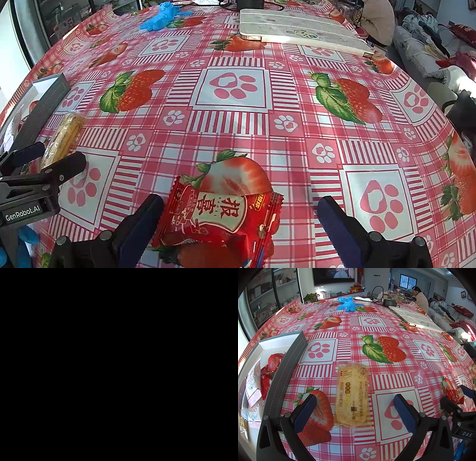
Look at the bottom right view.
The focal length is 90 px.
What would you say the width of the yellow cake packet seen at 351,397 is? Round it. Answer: 0.04m.
